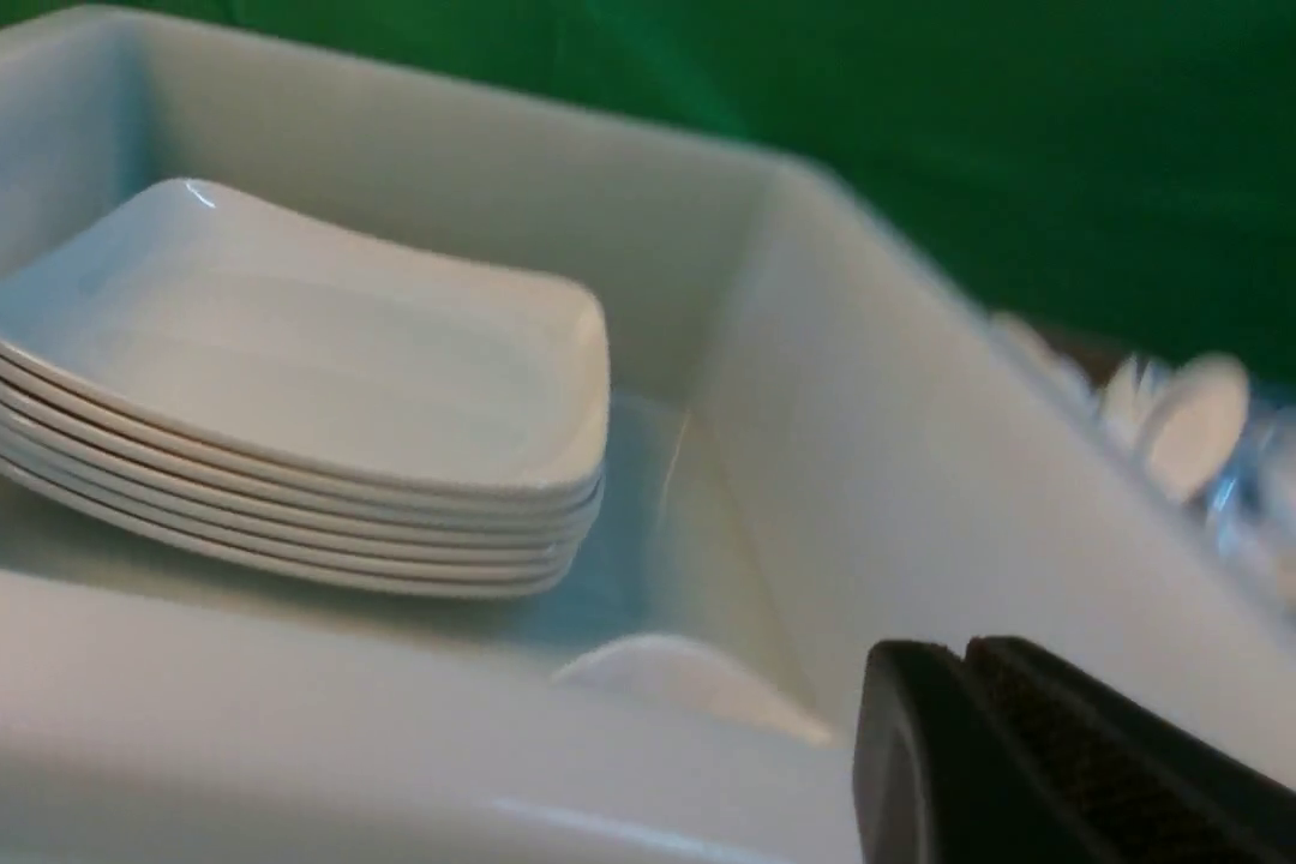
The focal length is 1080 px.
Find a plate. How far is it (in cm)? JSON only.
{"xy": [354, 355], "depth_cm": 46.3}
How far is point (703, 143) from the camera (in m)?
0.60
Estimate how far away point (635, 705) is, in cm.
15.3
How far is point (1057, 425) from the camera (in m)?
0.34
